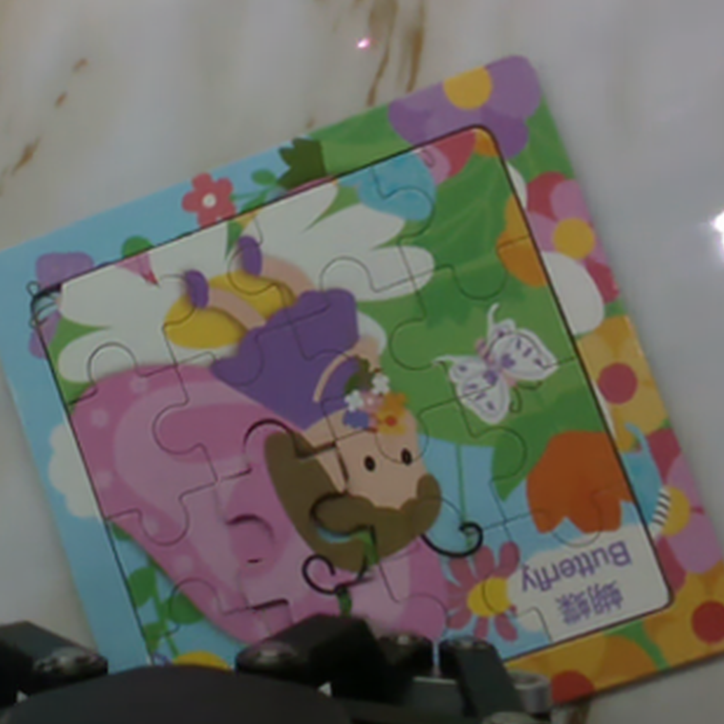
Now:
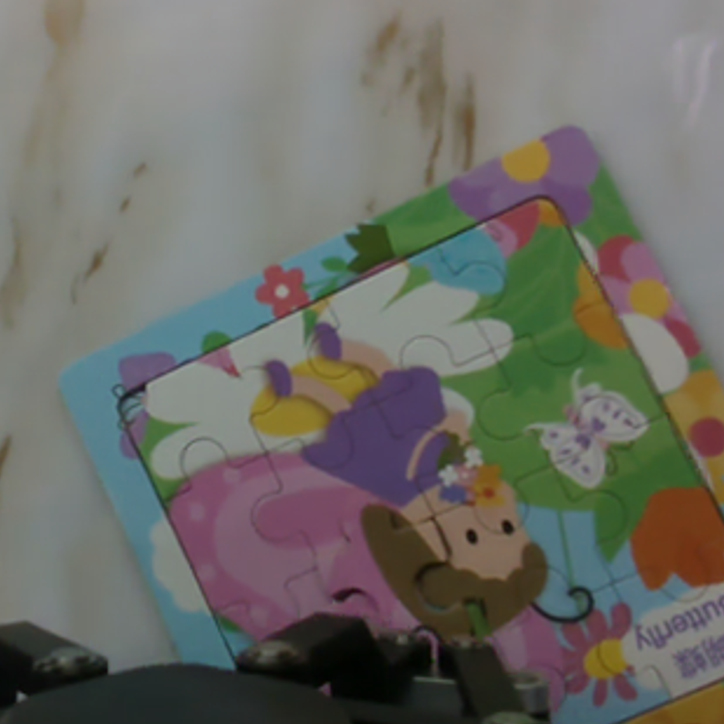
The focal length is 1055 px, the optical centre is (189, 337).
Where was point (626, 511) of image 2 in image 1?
[526, 451]
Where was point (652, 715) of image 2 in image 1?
[531, 658]
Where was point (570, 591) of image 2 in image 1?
[461, 526]
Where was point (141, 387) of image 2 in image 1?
[56, 287]
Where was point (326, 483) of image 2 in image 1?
[232, 399]
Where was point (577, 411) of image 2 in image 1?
[489, 346]
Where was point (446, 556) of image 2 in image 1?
[343, 483]
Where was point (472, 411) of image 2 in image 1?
[384, 338]
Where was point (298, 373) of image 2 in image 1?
[216, 286]
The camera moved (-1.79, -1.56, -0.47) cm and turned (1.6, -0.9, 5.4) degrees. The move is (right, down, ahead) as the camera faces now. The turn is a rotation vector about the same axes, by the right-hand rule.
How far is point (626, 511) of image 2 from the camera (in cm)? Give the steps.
In image 1: (526, 451)
Lens distortion: small
Corrected for the turn = (526, 451) rotated by (-1.6, 0.9, -5.4) degrees = (556, 448)
Disparity in x = 556 - 626 = -70 px
Pixels from centre = 556 - 189 = 367 px
Depth = (focal length × move right - pixels from centre × move ahead) / disparity = (1055 × (-1.79) - 367 × (-0.47)) / (-70) = (-1888.45 - (-172.49)) / (-70) = -1715.96 / (-70) = 24.5 cm
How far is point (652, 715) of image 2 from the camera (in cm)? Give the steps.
In image 1: (531, 658)
Lens distortion: small
Corrected for the turn = (531, 658) rotated by (-1.6, 0.9, -5.4) degrees = (583, 657)
Disparity in x = 583 - 652 = -69 px
Pixels from centre = 583 - 189 = 394 px
Depth = (focal length × move right - pixels from centre × move ahead) / disparity = (1055 × (-1.79) - 394 × (-0.47)) / (-69) = (-1888.45 - (-185.18)) / (-69) = -1703.27 / (-69) = 24.7 cm
